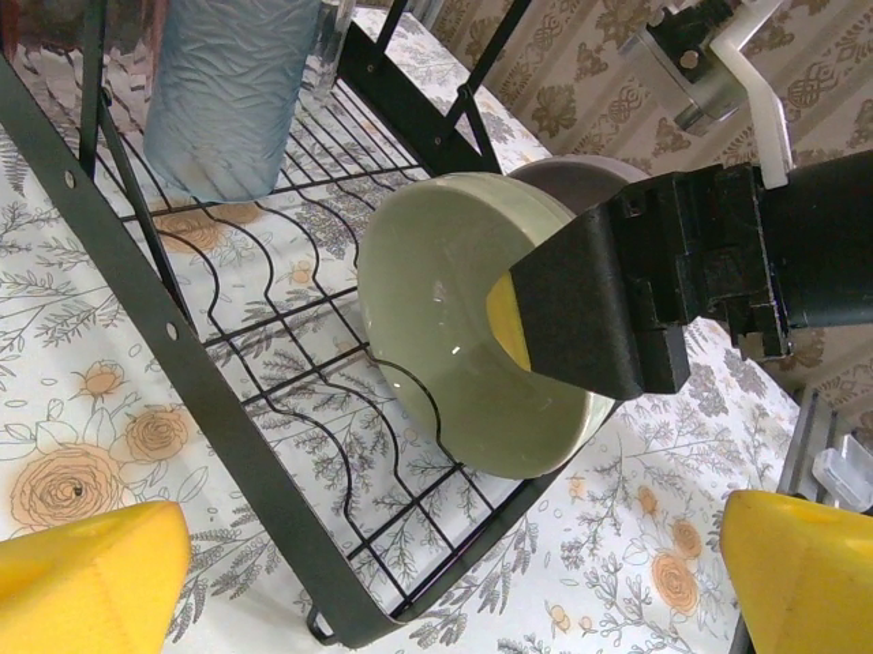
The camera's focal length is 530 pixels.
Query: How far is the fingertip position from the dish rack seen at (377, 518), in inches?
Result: 8.1 in.
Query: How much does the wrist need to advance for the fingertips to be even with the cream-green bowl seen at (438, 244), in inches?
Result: I'd say 8.1 in.
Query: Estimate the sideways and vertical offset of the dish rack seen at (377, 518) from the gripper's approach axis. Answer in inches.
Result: Shift 1.4 in left and 5.7 in down.
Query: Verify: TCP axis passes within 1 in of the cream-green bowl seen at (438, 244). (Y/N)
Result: Y
